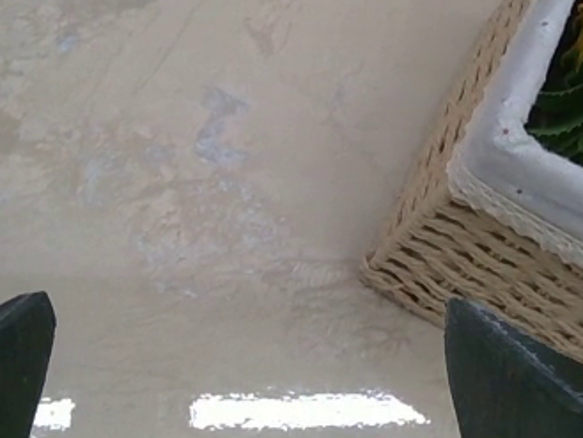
[request] What's the range from the camera to pixel (550, 323)? (in inches) Just the number.
[reply] 14
[request] Does pixel (201, 41) lie beyond 10 inches of the camera? True or false?
[reply] true
[request] Does pixel (528, 263) fall at a range of less than 30 inches from the camera? True or false?
[reply] true
[request] What's the distance to pixel (224, 22) from the camera position? (in inches) Just the number.
[reply] 19
[request] Would you say pixel (489, 201) lies more than 20 inches from where the camera is? True or false?
[reply] false
